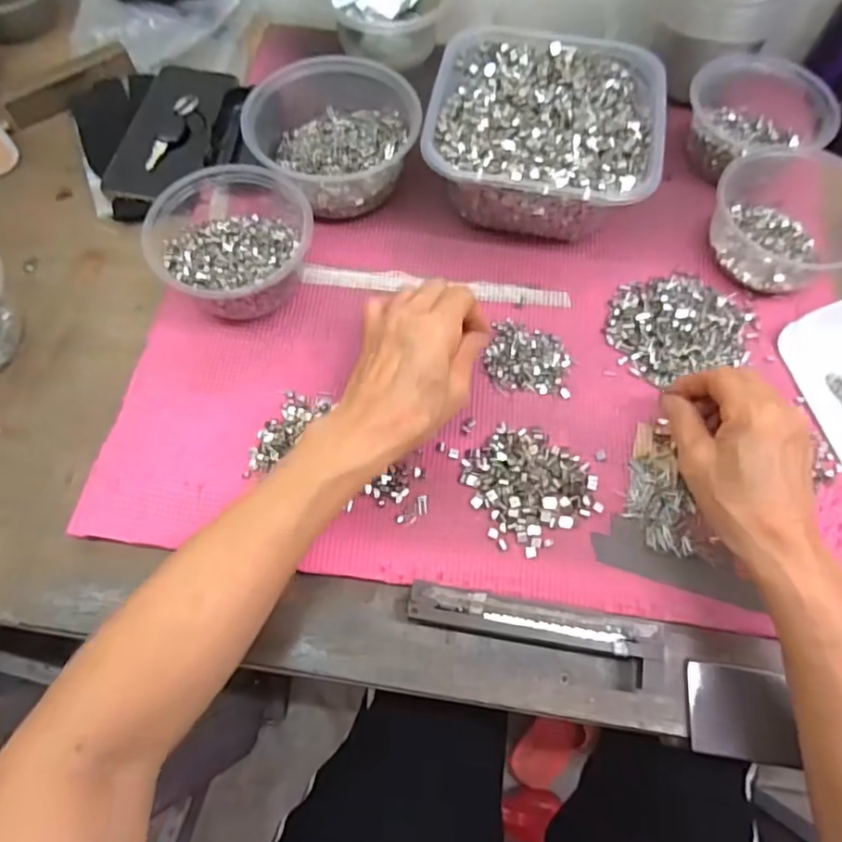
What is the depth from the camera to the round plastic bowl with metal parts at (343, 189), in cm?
48.4
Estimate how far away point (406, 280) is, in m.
0.469
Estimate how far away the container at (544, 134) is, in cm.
48.3
